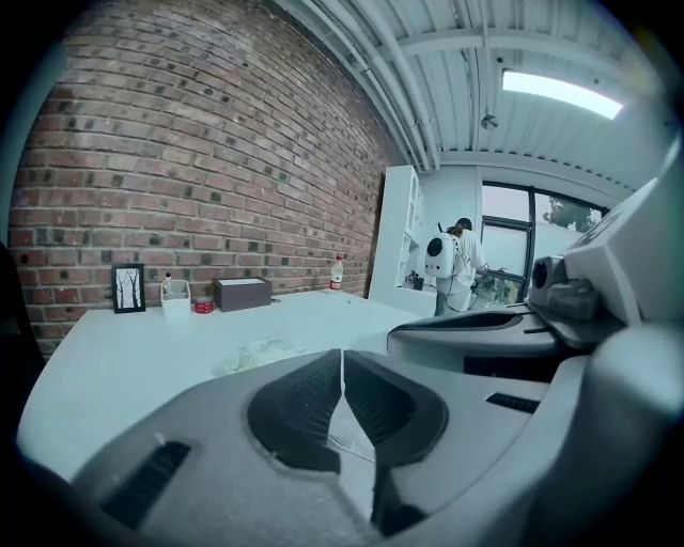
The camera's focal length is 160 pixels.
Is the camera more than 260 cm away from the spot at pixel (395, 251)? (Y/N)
N

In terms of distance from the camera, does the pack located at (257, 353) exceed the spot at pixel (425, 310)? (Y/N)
N

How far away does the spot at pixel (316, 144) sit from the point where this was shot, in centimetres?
The camera is 77.2 cm from the spot at pixel (316, 144).

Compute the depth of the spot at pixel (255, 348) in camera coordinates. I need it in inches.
That's 9.5 in.

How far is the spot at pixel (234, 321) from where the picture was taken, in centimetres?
The spot at pixel (234, 321) sits about 43.7 cm away.

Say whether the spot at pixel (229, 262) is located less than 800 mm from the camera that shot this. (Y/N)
Y

